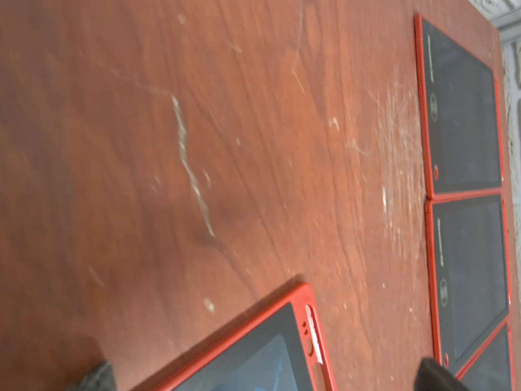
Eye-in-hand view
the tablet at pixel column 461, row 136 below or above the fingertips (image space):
Above
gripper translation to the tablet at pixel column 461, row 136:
Right: 7 inches, then up: 0 inches, then forward: 9 inches
